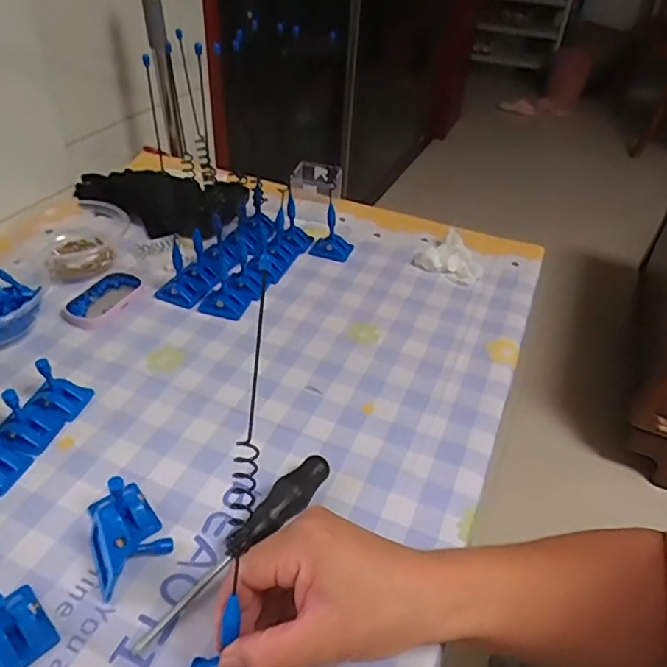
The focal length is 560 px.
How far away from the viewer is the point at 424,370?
50.7 centimetres

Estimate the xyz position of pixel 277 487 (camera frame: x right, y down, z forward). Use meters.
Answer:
(-0.038, 0.104, 0.378)

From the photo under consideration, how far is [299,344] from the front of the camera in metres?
0.524

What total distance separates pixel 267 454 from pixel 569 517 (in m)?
1.253

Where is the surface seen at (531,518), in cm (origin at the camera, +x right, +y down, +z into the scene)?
(51.6, 48.4, 146.3)

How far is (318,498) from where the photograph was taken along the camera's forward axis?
40.1 cm

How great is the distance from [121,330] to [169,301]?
58 mm

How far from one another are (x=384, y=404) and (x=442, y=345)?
100 mm

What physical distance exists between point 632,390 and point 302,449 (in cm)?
102.4

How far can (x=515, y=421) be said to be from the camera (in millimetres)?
1384

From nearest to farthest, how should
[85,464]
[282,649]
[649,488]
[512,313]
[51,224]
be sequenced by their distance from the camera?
1. [282,649]
2. [85,464]
3. [512,313]
4. [51,224]
5. [649,488]

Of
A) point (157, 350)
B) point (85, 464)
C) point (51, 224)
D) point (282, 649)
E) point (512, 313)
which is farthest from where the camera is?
point (51, 224)

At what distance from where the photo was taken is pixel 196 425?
1.459 feet

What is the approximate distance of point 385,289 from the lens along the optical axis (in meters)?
0.592

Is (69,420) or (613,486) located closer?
(69,420)

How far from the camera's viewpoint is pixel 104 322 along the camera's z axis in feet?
1.738

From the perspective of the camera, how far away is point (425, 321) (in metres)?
0.558

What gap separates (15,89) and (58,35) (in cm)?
26.0

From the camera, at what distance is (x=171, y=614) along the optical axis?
333 mm

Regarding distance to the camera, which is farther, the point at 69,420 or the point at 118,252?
the point at 118,252

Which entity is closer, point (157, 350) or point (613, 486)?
point (157, 350)

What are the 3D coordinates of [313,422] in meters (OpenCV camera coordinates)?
(-0.016, 0.072, 0.451)

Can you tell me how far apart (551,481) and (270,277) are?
1125 mm
